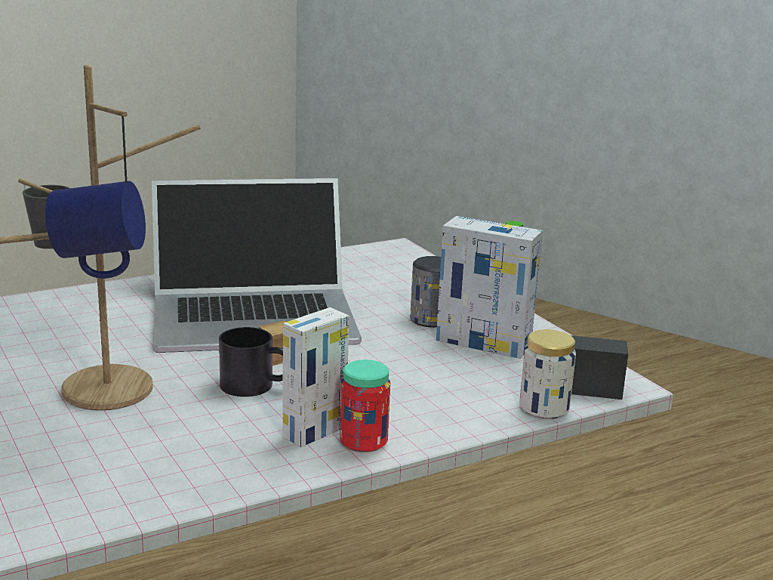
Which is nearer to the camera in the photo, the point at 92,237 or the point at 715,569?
the point at 92,237

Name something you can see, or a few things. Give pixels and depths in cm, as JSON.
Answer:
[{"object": "can", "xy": [425, 291], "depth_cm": 184.1}, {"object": "jar", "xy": [547, 374], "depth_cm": 153.3}]

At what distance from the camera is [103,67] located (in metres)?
3.939

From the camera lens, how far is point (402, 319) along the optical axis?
1.895 meters

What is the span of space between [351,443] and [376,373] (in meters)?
0.106

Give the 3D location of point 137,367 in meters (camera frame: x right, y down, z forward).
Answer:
(-0.392, 0.122, 1.673)

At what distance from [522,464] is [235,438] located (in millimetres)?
1913

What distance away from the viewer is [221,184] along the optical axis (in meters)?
1.967

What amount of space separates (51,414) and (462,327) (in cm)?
67.3

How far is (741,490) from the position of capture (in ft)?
10.384

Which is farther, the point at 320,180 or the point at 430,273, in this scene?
the point at 320,180

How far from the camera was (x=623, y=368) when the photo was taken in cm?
161.5

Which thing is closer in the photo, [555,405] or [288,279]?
[555,405]

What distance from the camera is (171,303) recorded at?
1893 mm

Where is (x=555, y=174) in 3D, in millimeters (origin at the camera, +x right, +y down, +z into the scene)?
(691, -471, 4344)

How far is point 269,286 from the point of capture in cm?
196.6

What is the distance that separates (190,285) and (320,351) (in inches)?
22.87

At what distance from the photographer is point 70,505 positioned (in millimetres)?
1307
